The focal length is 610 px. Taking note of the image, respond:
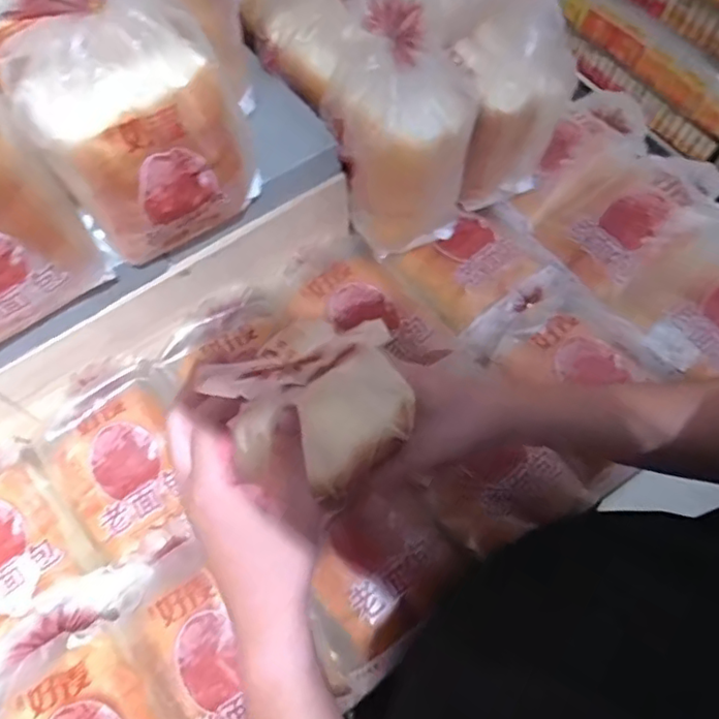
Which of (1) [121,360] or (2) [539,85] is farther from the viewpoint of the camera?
(1) [121,360]

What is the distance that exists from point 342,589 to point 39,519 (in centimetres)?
29.6

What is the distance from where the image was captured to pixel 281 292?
68.1cm

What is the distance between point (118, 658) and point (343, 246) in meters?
0.47

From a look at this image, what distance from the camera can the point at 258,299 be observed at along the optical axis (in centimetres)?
67.7

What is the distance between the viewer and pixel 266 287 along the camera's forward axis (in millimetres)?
682

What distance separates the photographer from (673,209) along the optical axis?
2.188ft

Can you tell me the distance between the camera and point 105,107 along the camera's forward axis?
1.290 feet

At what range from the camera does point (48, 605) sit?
0.55 metres

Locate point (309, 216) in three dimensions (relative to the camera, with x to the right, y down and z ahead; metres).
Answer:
(-0.057, -0.161, 0.679)

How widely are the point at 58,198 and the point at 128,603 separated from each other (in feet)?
1.19

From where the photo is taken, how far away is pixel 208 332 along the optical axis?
2.149 ft

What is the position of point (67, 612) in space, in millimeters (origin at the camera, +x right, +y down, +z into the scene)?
(-268, 231, 562)

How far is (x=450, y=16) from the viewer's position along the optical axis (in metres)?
0.61

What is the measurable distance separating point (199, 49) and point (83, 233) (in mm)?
171

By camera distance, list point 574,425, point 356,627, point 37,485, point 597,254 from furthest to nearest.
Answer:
point 597,254 > point 37,485 > point 356,627 > point 574,425

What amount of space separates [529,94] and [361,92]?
6.41 inches

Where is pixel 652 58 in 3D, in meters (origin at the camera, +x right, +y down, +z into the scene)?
(0.781, -0.807, 1.631)

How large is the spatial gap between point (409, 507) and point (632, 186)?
43.9 centimetres

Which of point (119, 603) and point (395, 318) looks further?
point (395, 318)

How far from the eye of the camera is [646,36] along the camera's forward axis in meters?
1.59

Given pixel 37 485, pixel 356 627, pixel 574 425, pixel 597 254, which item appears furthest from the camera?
pixel 597 254
